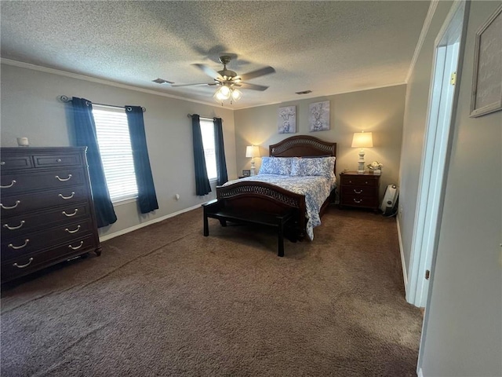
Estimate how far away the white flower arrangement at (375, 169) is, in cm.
422.5
